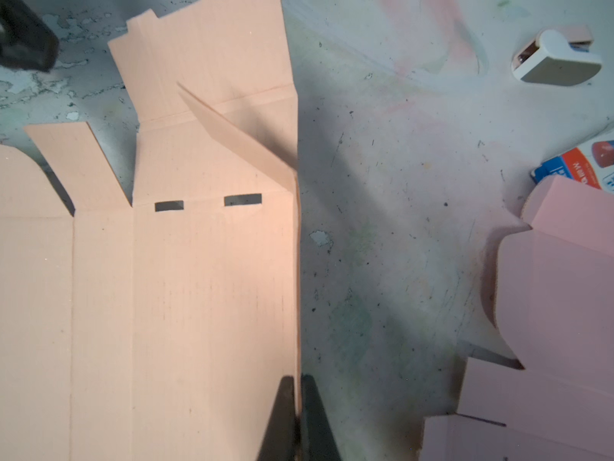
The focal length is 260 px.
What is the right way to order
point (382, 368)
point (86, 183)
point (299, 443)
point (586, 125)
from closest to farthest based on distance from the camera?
point (299, 443) → point (86, 183) → point (382, 368) → point (586, 125)

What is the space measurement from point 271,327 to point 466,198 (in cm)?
19.0

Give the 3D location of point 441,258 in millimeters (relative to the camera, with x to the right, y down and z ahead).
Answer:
(103, 21, 205)

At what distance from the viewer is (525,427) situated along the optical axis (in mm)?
186

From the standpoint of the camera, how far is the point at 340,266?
0.190m

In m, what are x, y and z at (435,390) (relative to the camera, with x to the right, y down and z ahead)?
(0.090, 0.105, 0.183)

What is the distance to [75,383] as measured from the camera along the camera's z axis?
0.134m

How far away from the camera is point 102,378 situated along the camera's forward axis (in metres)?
0.132

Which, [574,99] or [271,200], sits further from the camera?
[574,99]

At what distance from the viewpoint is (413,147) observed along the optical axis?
0.221m

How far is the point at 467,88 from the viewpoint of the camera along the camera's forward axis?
242mm

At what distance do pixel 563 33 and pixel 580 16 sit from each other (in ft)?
0.280

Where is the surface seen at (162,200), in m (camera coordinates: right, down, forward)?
(-0.078, -0.015, 0.136)

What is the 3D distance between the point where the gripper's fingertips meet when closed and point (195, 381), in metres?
0.057

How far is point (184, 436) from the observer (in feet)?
0.393

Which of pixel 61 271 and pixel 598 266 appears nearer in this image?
pixel 61 271

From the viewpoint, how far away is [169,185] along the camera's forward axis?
13.5cm

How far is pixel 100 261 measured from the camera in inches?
5.58

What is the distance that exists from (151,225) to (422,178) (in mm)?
197

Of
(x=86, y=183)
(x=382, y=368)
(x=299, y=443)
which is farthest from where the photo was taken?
(x=382, y=368)

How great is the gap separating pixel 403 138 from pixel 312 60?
0.097m

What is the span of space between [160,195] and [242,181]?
0.049 metres

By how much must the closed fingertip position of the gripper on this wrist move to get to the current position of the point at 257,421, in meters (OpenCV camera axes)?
(-0.016, 0.025, 0.019)

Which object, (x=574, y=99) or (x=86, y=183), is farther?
(x=574, y=99)

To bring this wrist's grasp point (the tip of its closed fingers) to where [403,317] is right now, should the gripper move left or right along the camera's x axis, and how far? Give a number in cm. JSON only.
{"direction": "right", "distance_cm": 7.6}

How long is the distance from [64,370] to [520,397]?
293 mm

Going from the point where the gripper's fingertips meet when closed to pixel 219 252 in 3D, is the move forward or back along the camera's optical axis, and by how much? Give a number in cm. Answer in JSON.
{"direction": "forward", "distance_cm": 3.1}
